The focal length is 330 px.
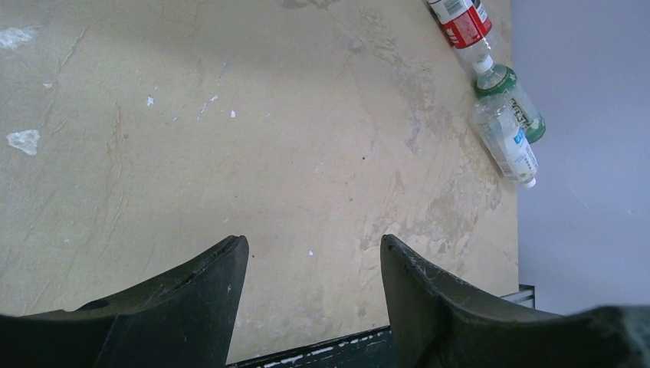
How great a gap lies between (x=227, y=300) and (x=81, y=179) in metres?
0.19

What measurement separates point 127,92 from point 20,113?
0.07 metres

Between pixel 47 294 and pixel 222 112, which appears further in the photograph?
pixel 222 112

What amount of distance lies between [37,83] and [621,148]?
827 millimetres

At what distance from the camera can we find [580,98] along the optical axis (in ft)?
2.14

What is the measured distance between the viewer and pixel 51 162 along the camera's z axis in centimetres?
22.9

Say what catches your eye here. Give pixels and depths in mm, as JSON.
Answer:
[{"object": "red-label bottle", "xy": [457, 16], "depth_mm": 499}]

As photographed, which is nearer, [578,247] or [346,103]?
[346,103]

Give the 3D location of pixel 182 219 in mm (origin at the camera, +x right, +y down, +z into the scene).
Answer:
(-125, 27, 280)

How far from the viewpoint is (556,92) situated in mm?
688

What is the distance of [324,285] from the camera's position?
36.9 centimetres

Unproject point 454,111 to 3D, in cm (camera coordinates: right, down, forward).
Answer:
(21.1, -12.9, 55.8)

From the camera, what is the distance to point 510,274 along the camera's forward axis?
0.65m

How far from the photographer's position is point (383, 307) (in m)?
0.43

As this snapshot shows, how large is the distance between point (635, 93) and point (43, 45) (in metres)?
0.84

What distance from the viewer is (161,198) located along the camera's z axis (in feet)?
0.89

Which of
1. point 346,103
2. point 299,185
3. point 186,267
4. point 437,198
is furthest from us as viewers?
point 437,198

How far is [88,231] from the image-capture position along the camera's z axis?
0.785 feet
